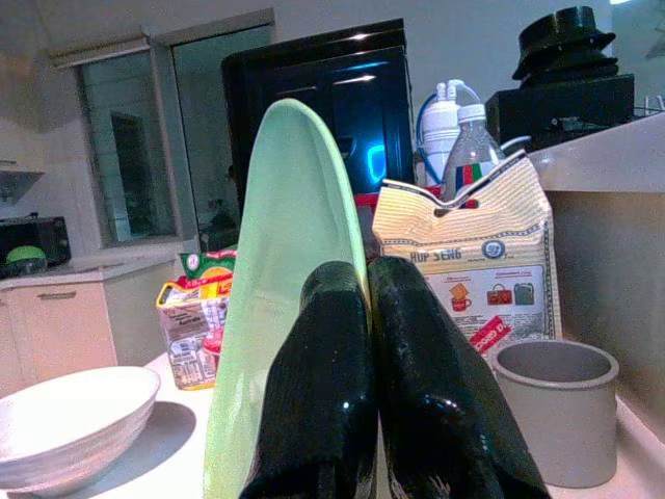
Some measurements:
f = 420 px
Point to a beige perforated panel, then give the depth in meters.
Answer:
Not visible
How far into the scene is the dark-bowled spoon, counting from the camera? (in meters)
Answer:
Not in frame
